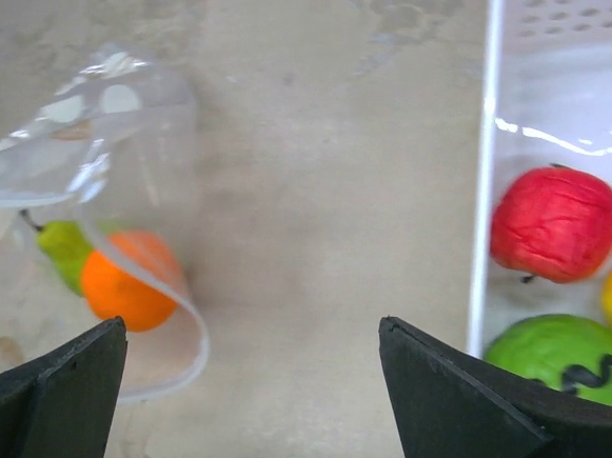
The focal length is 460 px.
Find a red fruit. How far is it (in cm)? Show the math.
Pixel: (555, 220)
Edges: (539, 276), (571, 168)
Span in the image = sqrt((571 - 539)**2 + (276 - 168)**2) = 113 px
Real span ~ 6.2 cm
Distance = focal length * real span / span in the image = 460 * 6.2 / 113 = 25.2 cm
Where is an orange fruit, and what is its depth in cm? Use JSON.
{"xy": [117, 295], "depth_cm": 31.3}
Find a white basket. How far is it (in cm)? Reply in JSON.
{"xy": [589, 94], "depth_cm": 29.0}
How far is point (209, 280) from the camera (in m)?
0.397
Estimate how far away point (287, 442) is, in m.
0.364
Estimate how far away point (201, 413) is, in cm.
39.5
